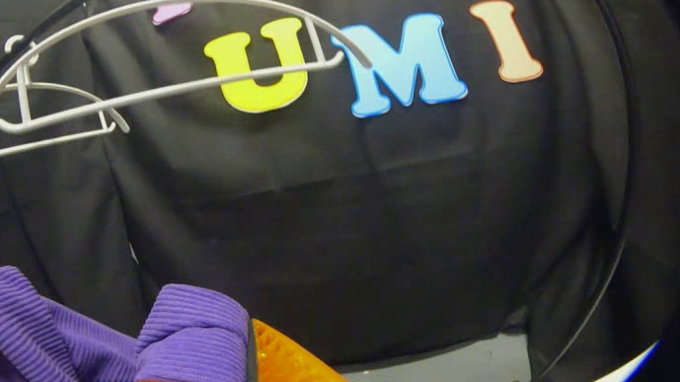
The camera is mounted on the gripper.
[request] Find the real distance, not the image one, between point (58, 81) and point (162, 280). In cm, please.
[reply] Around 96.5 centimetres, point to point.
[request] How far is point (332, 21) from me, looking through this camera? In cm, please.
[reply] Maybe 84.2 centimetres.
[request] Range to point (463, 374)? In cm, please.
[reply] The depth is 101.8 centimetres.
